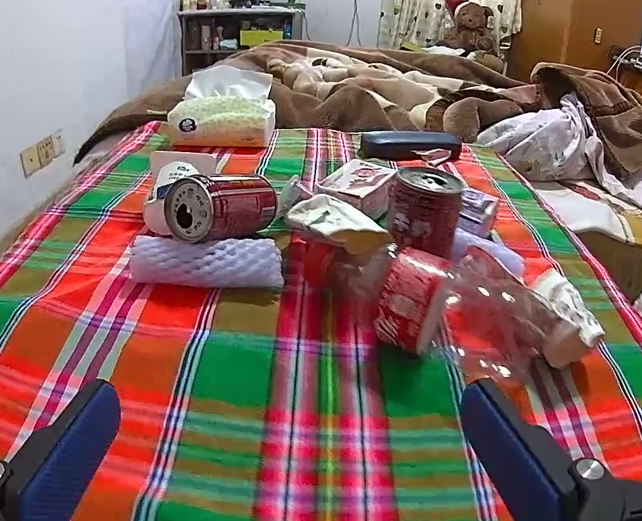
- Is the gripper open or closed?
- It is open
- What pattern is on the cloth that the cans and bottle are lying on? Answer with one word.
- Plaid
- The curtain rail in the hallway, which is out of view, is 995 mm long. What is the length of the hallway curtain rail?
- 995 mm
- Is it the plaid cloth at (231, 430) or the tissue pack at (224, 117) that's closer to the camera?
- the plaid cloth
- What's the camera's distance to the crumpled white wrapper at (339, 221)? No need to be exact.
- 28 cm
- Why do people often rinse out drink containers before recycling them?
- Rinsing removes sticky leftovers that can smell, attract insects or dirty other recycling.
- Depth of the dark blue case at (409, 144) from the viewer? No need to be exact.
- 52 cm
- At what distance from the camera does the red label at (433, 309) appear? No need to be exact.
- 22 cm
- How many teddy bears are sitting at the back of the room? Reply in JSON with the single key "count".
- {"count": 1}
